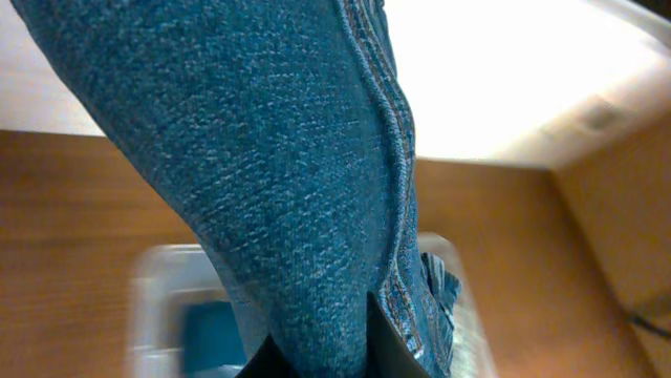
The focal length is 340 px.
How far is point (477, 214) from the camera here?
2.463ft

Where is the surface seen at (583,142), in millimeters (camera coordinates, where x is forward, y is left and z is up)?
(853, -625, 120)

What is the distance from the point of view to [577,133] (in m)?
0.802

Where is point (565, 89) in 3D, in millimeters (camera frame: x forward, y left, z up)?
(622, -422, 184)

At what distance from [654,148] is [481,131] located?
1.428ft

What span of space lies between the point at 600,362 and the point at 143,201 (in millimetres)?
916

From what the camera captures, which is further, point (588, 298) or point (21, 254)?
point (588, 298)

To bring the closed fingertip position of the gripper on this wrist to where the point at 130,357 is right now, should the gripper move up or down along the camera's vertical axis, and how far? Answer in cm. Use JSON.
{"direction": "down", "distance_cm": 15.6}

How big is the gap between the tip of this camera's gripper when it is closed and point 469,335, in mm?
415

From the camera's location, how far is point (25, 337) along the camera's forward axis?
1.160ft

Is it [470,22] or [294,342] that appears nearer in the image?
[294,342]

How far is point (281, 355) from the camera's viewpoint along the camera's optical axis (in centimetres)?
6.1

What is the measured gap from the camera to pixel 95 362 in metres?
0.367

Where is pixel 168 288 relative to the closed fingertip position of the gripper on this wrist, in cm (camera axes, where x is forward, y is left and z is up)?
(29.6, 19.4, -8.0)

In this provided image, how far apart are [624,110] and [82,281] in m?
1.038

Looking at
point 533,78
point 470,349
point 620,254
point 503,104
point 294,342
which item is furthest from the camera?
point 620,254

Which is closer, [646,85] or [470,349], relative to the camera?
[470,349]

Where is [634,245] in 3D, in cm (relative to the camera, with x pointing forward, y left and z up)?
(80.8, -71.6, -13.3)

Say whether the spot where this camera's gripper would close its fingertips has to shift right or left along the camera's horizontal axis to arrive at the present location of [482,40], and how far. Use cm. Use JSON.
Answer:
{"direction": "right", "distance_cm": 20.6}

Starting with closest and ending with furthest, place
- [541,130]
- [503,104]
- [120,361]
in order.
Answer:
1. [120,361]
2. [503,104]
3. [541,130]

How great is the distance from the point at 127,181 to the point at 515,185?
84.5 centimetres

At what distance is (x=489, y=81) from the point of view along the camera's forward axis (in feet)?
1.833

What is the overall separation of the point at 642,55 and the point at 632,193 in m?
0.390

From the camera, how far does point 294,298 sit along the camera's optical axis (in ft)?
0.227

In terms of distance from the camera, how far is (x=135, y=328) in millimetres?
397

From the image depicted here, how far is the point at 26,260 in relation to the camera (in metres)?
0.382

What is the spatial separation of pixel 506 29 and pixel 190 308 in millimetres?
543
